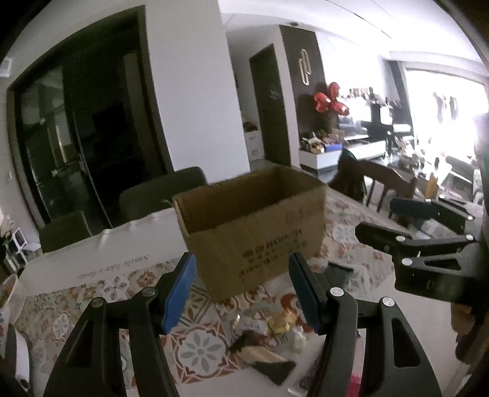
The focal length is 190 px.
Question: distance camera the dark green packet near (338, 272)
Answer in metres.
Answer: 0.284

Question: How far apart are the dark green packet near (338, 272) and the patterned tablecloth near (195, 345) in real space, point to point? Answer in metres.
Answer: 0.262

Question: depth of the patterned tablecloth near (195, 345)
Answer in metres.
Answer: 0.220

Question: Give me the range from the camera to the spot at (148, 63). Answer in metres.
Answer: 0.908

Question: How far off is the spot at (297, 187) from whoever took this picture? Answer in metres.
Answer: 0.359

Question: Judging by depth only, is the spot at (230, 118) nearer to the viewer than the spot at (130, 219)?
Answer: Nope

